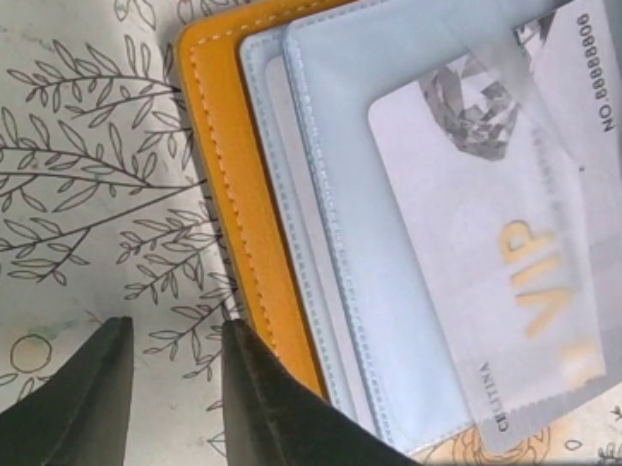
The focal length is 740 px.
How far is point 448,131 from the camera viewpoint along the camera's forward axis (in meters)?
0.149

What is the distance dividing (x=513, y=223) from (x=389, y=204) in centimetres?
2.8

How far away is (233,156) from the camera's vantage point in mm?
139

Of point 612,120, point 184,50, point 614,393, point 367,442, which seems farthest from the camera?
point 614,393

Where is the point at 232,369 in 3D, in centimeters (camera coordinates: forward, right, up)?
(12.3, -1.4, -2.3)

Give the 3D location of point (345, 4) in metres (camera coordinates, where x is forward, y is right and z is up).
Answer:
(0.142, 0.006, 0.043)

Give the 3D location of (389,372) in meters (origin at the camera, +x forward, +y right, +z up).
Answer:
(0.157, 0.016, -0.029)

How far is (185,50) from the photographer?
5.29 inches

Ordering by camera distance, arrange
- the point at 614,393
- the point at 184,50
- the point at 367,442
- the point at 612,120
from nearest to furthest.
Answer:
the point at 367,442 → the point at 184,50 → the point at 612,120 → the point at 614,393

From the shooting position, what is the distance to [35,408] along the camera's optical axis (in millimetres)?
91

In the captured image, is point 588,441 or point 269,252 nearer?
point 269,252

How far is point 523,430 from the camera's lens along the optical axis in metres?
0.176

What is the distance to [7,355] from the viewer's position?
13.9cm

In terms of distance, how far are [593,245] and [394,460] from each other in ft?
0.339

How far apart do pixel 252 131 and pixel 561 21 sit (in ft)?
0.211

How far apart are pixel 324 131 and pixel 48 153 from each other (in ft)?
0.171

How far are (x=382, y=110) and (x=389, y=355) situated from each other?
0.050 m

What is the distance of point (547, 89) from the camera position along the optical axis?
155 millimetres

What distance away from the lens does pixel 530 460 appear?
19.0 cm

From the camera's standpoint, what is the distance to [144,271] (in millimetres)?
145

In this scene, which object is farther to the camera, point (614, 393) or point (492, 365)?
point (614, 393)

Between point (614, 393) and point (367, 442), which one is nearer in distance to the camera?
point (367, 442)

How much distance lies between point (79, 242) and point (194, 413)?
46 millimetres
